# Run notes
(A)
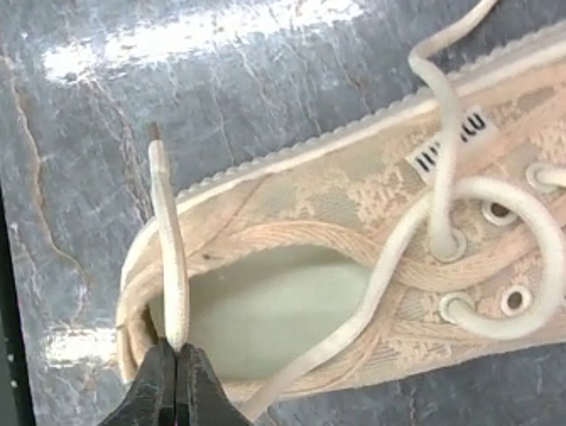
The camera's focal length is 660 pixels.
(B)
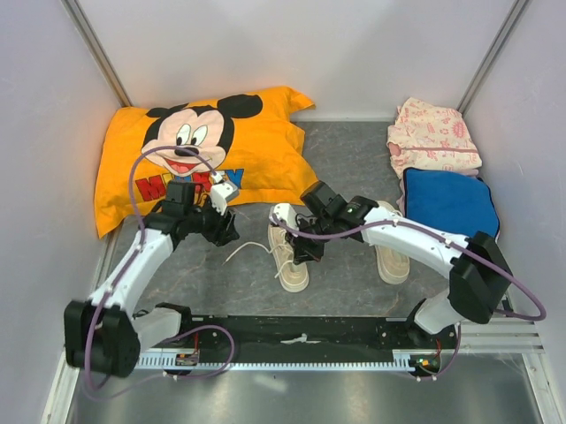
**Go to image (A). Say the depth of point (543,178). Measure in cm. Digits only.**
18.3

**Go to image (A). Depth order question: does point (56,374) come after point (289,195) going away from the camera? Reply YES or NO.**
YES

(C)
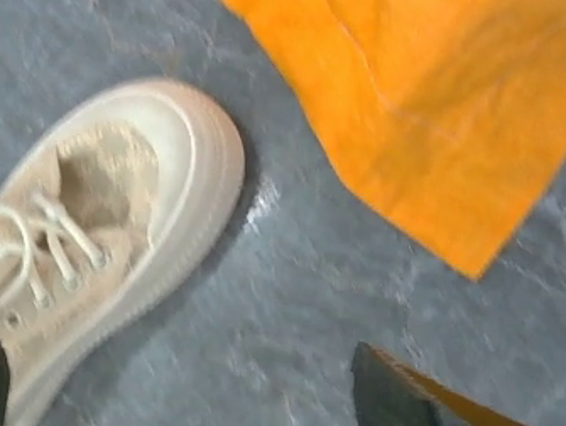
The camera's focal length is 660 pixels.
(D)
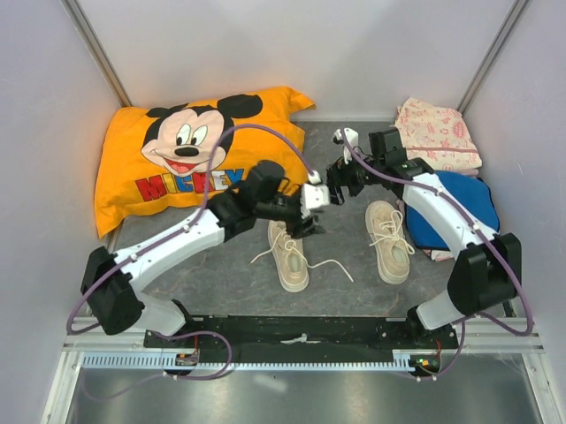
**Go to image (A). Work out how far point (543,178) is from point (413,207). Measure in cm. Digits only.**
3.4

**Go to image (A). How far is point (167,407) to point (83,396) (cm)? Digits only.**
18.4

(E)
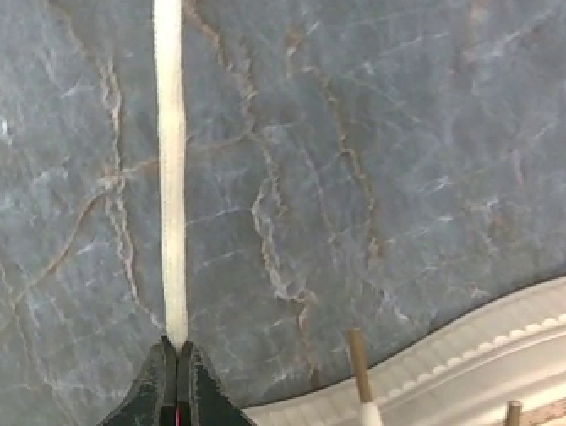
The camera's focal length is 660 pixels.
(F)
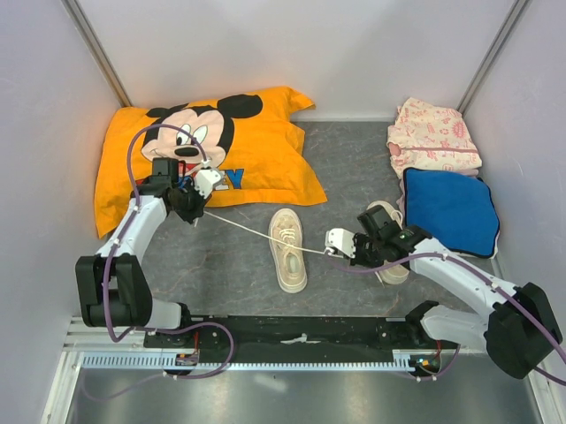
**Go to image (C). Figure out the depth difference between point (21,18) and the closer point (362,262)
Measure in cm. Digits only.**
6.1

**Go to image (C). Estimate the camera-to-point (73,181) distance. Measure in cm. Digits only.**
32.0

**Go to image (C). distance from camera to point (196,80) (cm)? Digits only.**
35.4

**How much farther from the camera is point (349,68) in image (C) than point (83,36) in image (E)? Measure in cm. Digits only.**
15.3

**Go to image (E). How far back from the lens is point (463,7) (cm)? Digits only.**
18.9

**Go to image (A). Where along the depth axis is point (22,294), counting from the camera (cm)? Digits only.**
27.1

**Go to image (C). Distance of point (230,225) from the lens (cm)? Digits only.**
33.7

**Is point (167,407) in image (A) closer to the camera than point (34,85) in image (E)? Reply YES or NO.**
YES

